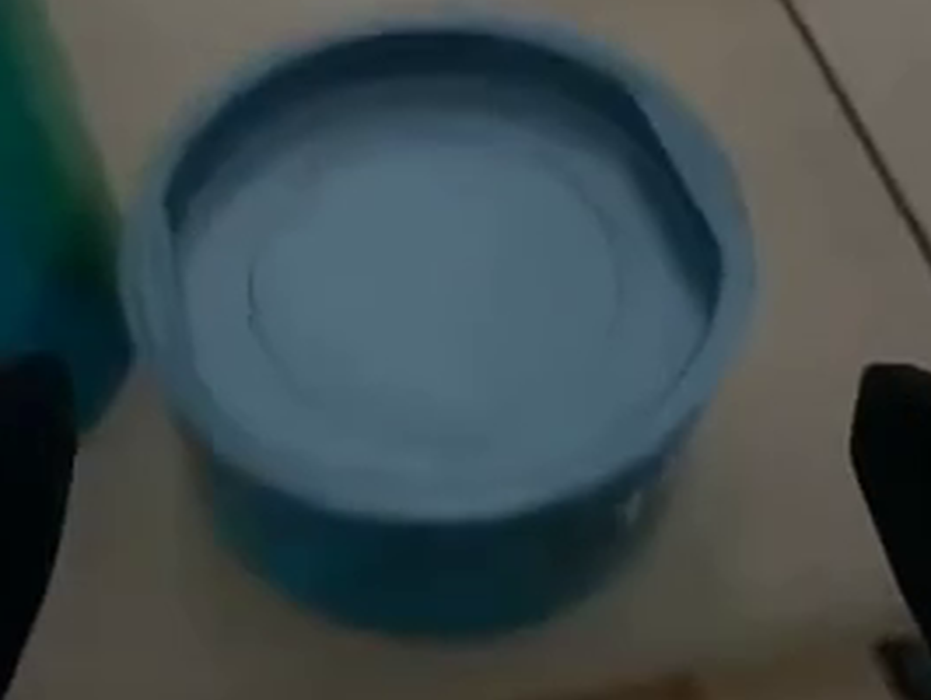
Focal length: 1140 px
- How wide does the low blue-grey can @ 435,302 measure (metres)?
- Looks like 0.062 m.
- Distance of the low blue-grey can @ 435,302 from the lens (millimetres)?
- It's 121 mm away.
